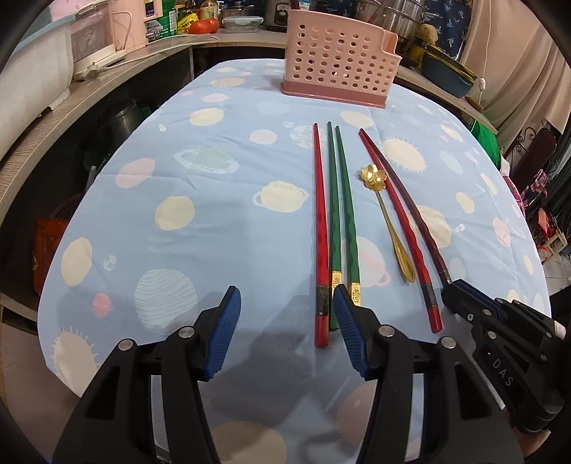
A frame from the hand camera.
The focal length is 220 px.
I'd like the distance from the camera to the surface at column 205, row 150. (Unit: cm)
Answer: about 20.4 cm
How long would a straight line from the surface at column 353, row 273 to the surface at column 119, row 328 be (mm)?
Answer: about 170 mm
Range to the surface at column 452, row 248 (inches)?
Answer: about 6.7 in
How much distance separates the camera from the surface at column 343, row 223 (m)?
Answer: about 0.172 m
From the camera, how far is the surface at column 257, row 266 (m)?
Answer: about 0.145 m
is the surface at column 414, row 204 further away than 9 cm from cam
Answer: yes
